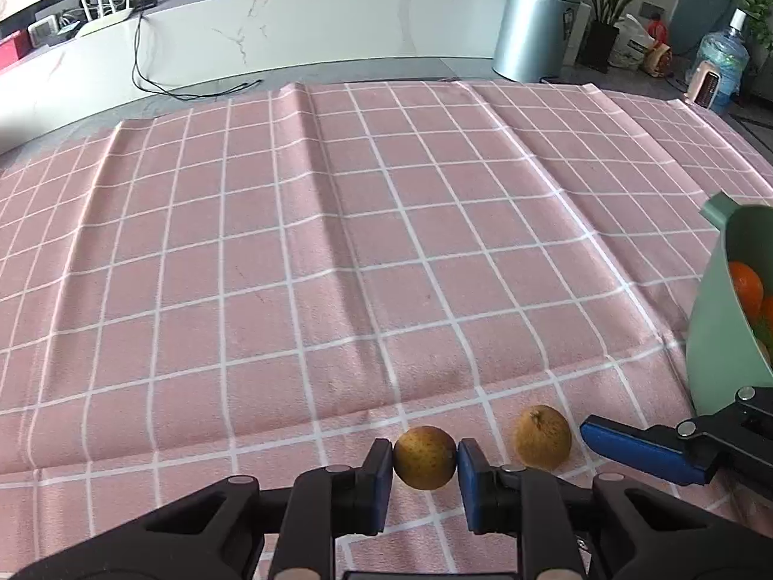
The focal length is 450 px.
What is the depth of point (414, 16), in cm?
124.3
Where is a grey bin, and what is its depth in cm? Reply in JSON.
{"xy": [542, 7], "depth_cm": 110.2}
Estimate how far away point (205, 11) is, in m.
0.97
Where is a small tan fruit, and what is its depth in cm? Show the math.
Location: (426, 464)
Endpoints: (424, 426), (424, 489)
Apparent size = 489 - 426 = 63 px
Physical size ≈ 2.1 cm
Depth = focal length * physical size / apparent size = 450 * 2.1 / 63 = 15.0 cm
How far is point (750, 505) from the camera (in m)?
0.19
